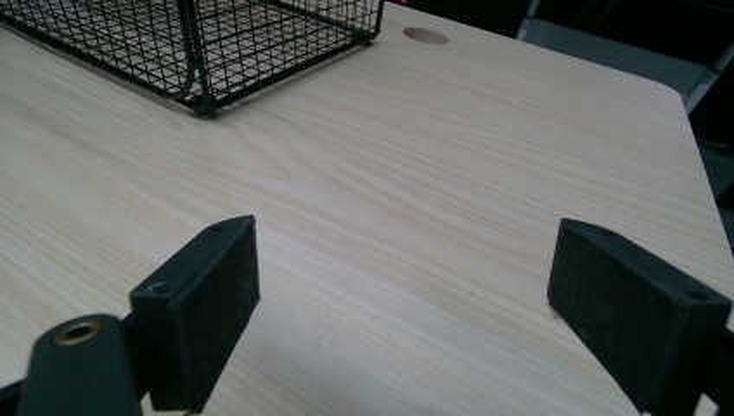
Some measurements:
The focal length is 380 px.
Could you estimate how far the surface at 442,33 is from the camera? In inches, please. 15.9 in
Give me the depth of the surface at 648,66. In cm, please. 165.8 cm
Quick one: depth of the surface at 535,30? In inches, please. 68.4 in
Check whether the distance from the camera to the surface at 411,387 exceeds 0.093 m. yes
